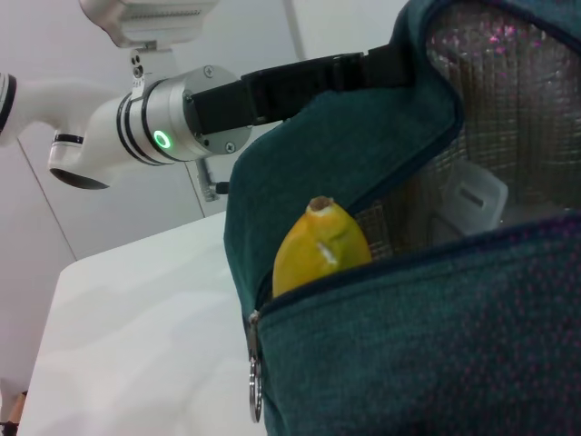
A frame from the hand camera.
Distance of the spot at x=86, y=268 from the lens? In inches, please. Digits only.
26.8
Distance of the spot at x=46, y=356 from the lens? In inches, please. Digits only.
20.4
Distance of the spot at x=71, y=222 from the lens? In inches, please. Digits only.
58.6
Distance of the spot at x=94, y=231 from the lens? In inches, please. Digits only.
59.3
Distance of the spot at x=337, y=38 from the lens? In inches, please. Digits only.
42.7
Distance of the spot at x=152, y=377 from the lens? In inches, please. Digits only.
17.9
